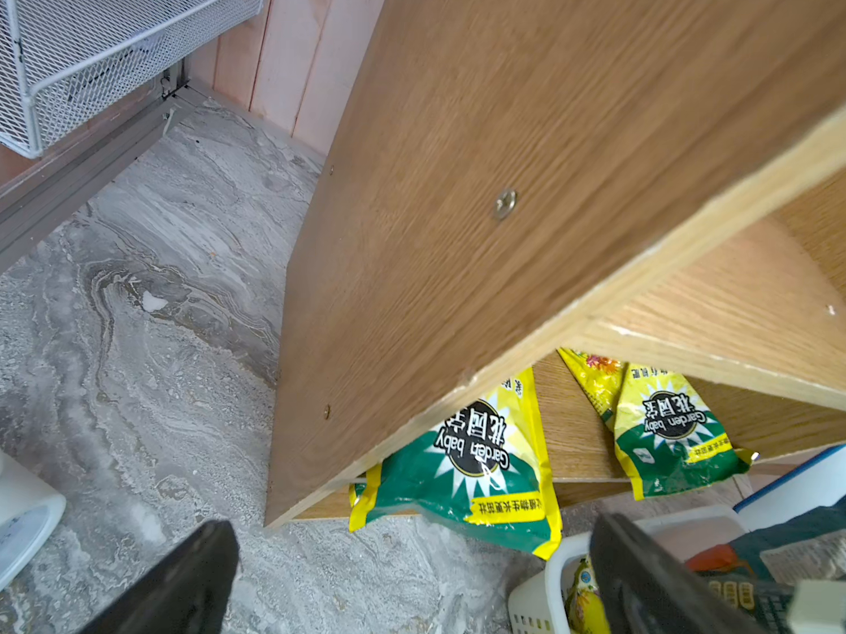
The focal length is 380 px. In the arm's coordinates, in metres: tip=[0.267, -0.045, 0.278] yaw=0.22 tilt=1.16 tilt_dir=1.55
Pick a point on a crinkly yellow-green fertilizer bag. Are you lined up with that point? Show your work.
Crinkly yellow-green fertilizer bag: at (677, 454)
Where the gripper would land if lowered straight down: (246, 586)
Error right in the picture ≈ 0.238 m
Error up in the picture ≈ 0.068 m
Picture right, in the arm's axes = (cos(yaw), sin(yaw)) = (cos(0.22), sin(0.22)) = (0.976, 0.218)
Picture up, in the arm's axes = (-sin(yaw), cos(yaw)) = (-0.218, 0.976)
Move = error right × picture right + error up × picture up = 0.238 × (0.976, 0.218) + 0.068 × (-0.218, 0.976) = (0.217, 0.118) m
Goal = tip + move = (0.267, -0.045) + (0.217, 0.118) = (0.484, 0.073) m
Distance to move = √(0.217² + 0.118²) = 0.247 m
Lined up (within 0.02 m)? 0.247 ≥ 0.02, so no
